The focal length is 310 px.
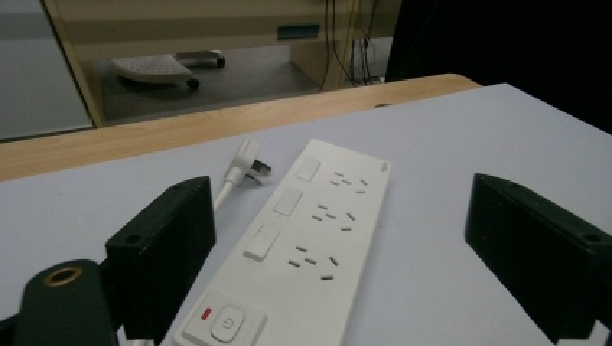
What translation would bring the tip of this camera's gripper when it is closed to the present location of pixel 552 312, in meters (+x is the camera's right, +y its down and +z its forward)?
(0.046, 0.024, -0.043)

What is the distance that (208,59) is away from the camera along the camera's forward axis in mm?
2011

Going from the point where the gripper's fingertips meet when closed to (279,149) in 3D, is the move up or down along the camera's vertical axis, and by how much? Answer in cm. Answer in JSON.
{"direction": "up", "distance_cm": 3.4}

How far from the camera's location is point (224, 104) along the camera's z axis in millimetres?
1665

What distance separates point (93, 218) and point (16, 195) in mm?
73

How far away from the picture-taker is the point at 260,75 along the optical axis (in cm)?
198.1

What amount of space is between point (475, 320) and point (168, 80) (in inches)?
70.87

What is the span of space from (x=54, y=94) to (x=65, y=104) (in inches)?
1.96

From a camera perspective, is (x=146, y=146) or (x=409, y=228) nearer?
(x=409, y=228)

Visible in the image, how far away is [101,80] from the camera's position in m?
1.749

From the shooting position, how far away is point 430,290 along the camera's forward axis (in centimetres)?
22.9

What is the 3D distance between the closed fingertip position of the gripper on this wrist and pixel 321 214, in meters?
0.130

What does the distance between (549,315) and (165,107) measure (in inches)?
68.86

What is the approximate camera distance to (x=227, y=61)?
2092mm

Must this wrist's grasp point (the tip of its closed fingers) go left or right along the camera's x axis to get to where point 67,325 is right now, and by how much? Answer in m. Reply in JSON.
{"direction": "left", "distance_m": 0.046}

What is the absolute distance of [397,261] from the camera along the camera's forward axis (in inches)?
9.67

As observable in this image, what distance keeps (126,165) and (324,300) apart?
0.229 m

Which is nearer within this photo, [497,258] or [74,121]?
[497,258]

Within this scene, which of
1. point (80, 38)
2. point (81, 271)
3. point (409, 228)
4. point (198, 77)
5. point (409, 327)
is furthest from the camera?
point (198, 77)

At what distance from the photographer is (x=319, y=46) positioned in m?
1.702

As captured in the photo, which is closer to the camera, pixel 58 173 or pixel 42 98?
pixel 58 173

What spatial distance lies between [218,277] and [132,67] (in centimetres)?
184.1

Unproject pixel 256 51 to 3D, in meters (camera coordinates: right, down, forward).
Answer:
(-0.366, -0.892, 2.280)

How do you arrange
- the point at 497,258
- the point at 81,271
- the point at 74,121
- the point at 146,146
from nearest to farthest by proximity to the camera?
the point at 81,271 < the point at 497,258 < the point at 146,146 < the point at 74,121

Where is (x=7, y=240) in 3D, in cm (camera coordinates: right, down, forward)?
(-21.7, 4.9, 22.6)

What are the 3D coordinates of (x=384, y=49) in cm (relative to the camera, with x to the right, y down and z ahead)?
(45.0, -71.2, 179.8)

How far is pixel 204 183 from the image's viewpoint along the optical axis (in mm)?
93
